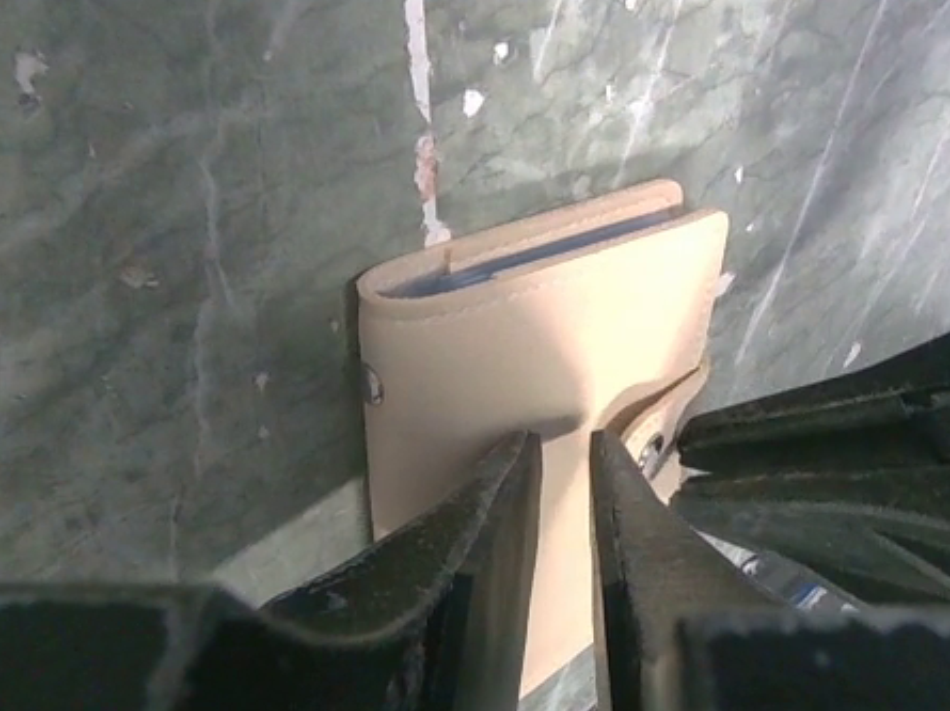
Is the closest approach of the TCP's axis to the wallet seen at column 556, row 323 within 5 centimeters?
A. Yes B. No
A
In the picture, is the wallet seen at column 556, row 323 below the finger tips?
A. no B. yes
A
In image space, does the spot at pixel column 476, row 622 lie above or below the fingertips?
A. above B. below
B
